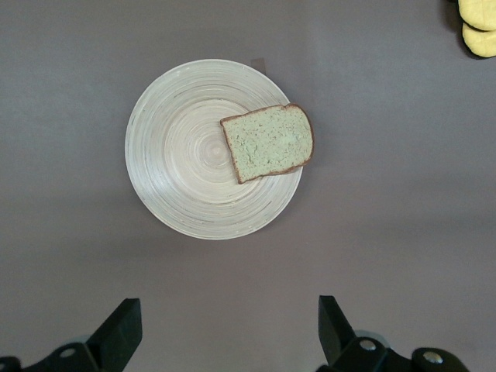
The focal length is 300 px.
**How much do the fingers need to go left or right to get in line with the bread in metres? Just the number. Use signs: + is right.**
0.039

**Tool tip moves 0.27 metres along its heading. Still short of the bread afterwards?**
Yes

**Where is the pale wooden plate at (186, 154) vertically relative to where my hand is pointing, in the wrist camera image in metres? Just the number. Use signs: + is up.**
0.091

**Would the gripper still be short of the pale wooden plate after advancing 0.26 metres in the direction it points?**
Yes

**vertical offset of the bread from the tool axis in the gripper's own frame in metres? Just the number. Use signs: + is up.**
0.109

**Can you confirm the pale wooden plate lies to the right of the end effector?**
No

